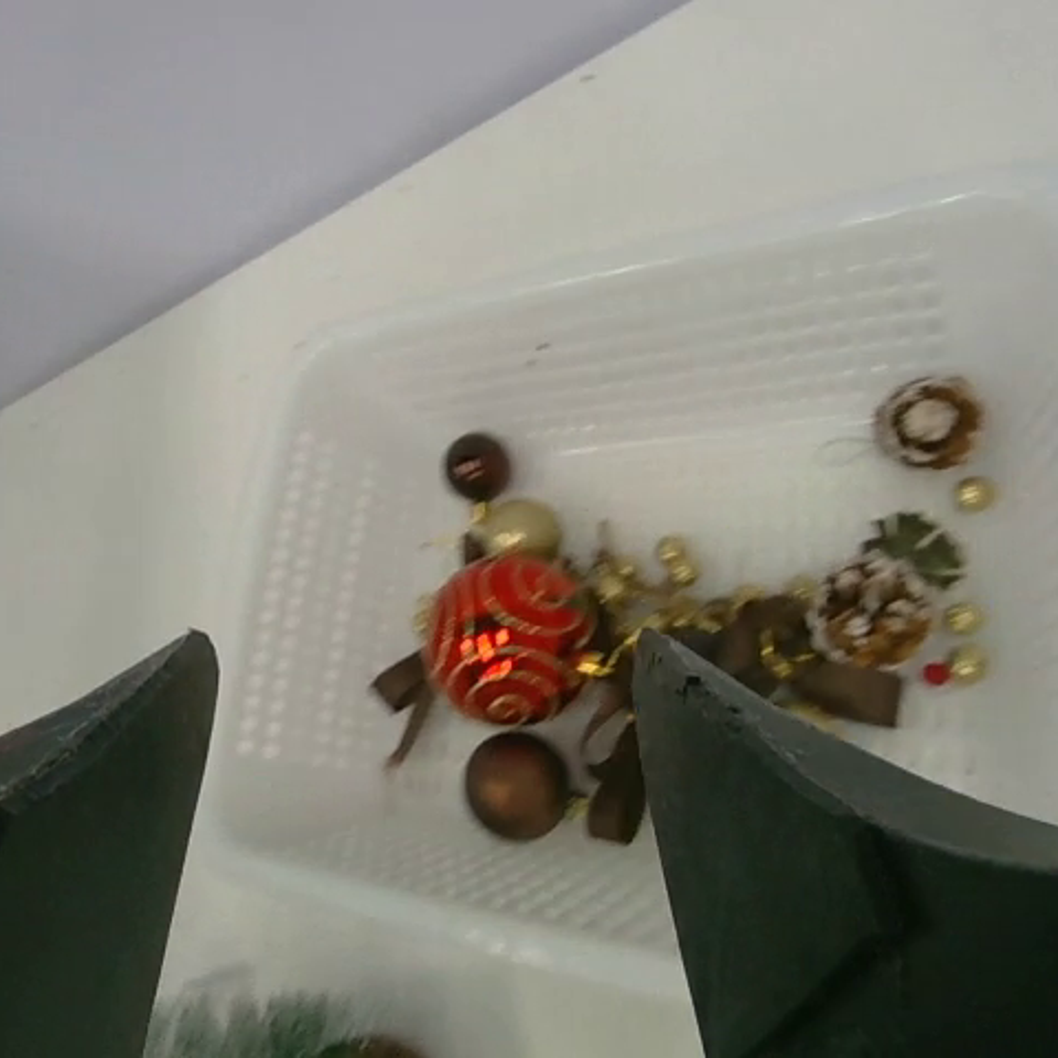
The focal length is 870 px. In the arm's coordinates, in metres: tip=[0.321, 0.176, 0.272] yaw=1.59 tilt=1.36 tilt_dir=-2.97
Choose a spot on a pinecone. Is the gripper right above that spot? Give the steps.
Pinecone: pixel (929, 419)
Spot straight below the gripper: (797, 813)
Error right in the picture ≈ 0.081 m
Error up in the picture ≈ 0.130 m
Picture right, in the arm's axes = (cos(yaw), sin(yaw)) = (cos(1.59), sin(1.59)) = (-0.019, 1.000)
Picture up, in the arm's axes = (-sin(yaw), cos(yaw)) = (-1.000, -0.019)
Move = error right × picture right + error up × picture up = 0.081 × (-0.019, 1.000) + 0.130 × (-1.000, -0.019) = (-0.132, 0.079) m
Target = tip + move = (0.321, 0.176) + (-0.132, 0.079) = (0.189, 0.255) m
Distance to move = √((-0.132)² + 0.079²) = 0.154 m
Lined up (within 0.02 m)? 0.154 ≥ 0.02, so no
